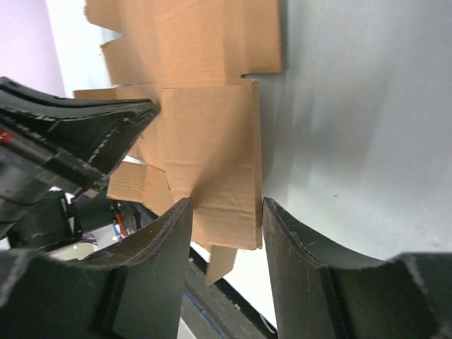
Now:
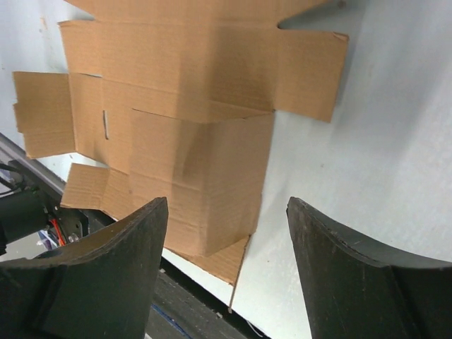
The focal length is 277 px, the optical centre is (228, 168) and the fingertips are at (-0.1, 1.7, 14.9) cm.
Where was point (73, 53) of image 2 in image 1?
[113, 68]
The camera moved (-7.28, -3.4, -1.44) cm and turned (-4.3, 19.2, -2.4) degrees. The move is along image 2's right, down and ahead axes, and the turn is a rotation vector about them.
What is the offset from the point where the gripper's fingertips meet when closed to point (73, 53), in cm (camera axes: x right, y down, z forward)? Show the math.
Same point in image 1: (113, 68)
Lens distortion: small
Corrected for the turn = (113, 68) rotated by (4.3, -19.2, 2.4) degrees = (-20, 8)
Disparity in x = -20 - 73 = -93 px
Pixels from centre = -20 - 228 = -248 px
Depth = (focal length × move right - pixels from centre × move ahead) / disparity = (277 × (-7.28) - (-248) × (-1.44)) / (-93) = (-2016.56 - 357.12) / (-93) = -2373.68 / (-93) = 25.5 cm
Right of the camera ≈ -14.4 cm
Down from the camera ≈ -10.8 cm
Offset = (right, down, depth) - fingertips = (-14.4, -10.8, 25.5) - (-0.1, 1.7, 14.9) = (-14.3, -12.5, 10.6) cm
Between the fingers? no
